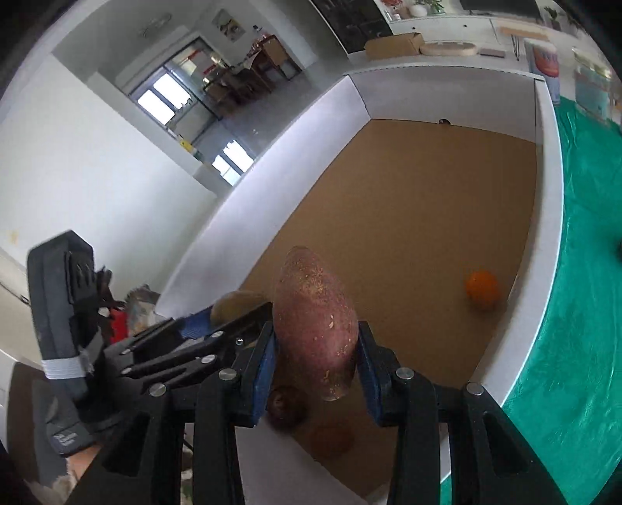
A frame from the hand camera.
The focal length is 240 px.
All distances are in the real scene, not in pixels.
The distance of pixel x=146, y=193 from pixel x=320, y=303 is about 75.3 inches.
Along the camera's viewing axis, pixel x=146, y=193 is 55.5 inches out.
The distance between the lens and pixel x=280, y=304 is 4.1 inches.
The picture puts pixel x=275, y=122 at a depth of 86.3 inches.
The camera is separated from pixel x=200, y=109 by 145.3 inches.
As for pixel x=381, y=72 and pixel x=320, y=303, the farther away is pixel x=381, y=72.
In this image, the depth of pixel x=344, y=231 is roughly 10.6 inches.
